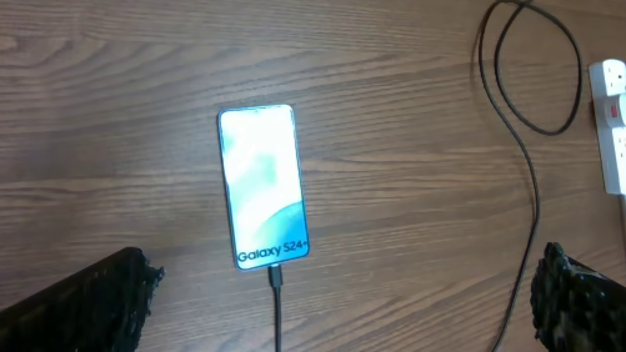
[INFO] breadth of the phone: 7.4 cm
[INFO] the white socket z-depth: 61.2 cm
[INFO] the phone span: 15.6 cm
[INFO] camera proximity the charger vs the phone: The phone
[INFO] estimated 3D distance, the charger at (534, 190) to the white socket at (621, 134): 18.1 cm
